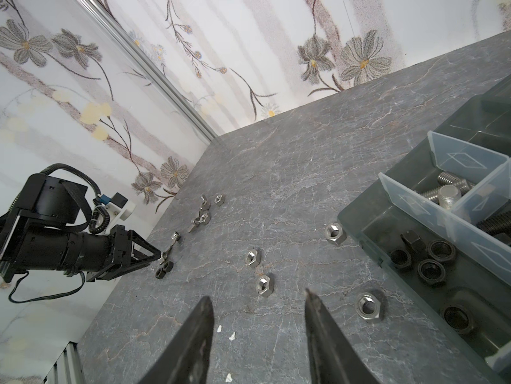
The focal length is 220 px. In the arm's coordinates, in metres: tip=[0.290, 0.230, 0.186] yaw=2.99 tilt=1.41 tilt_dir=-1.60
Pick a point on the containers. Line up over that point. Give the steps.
Containers: at (408, 196)
Where the gripper would land: below the image
Gap right in the image ≈ 0.094 m
Gap up in the image ≈ 0.117 m
Image right, in the arm's axes = (cos(yaw), sin(yaw)) = (cos(2.99), sin(2.99)) = (-0.989, 0.151)
Image up, in the arm's axes = (-sin(yaw), cos(yaw)) = (-0.151, -0.989)
Move = gap right * image right + gap up * image up = 0.094 * (-0.989, 0.151) + 0.117 * (-0.151, -0.989) = (-0.111, -0.102) m
New position = tip + move = (0.290, 0.230) + (-0.111, -0.102) = (0.179, 0.128) m
Distance to move = sqrt((-0.111)^2 + (-0.102)^2) = 0.151 m
Lined up to begin with (within 0.02 m)? 0.151 >= 0.02, so no
